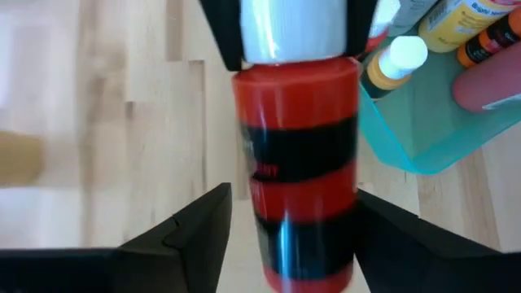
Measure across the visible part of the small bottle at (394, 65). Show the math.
Real size ≈ 3.0 cm
Endpoints: (381, 50), (406, 80)
Apparent size = √((406 − 381)² + (80 − 50)²) = 39 px
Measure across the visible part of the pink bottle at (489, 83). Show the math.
Real size ≈ 4.7 cm
Endpoints: (485, 60), (494, 108)
Apparent size = √((494 − 485)² + (108 − 60)²) = 49 px
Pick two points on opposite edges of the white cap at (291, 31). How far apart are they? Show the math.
Real size ≈ 2.3 cm
Endpoints: (242, 31), (345, 31)
Apparent size = 345 − 242 = 103 px
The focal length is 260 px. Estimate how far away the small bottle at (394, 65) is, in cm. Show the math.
Depth = focal length × real size ÷ apparent size = 260 × 3.0 ÷ 39 = 20.0 cm
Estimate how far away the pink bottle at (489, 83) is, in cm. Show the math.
Depth = focal length × real size ÷ apparent size = 260 × 4.7 ÷ 49 = 24.9 cm
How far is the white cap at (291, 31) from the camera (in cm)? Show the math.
Depth = focal length × real size ÷ apparent size = 260 × 2.3 ÷ 103 = 5.8 cm
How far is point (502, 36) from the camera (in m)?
0.235
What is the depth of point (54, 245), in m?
0.269
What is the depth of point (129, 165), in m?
0.279
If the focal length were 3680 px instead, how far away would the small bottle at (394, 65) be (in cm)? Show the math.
Depth = focal length × real size ÷ apparent size = 3680 × 3.0 ÷ 39 = 283.1 cm
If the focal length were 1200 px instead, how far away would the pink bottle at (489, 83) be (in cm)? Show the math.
Depth = focal length × real size ÷ apparent size = 1200 × 4.7 ÷ 49 = 115.1 cm
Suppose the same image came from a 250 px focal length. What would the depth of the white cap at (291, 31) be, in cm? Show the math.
Depth = focal length × real size ÷ apparent size = 250 × 2.3 ÷ 103 = 5.6 cm
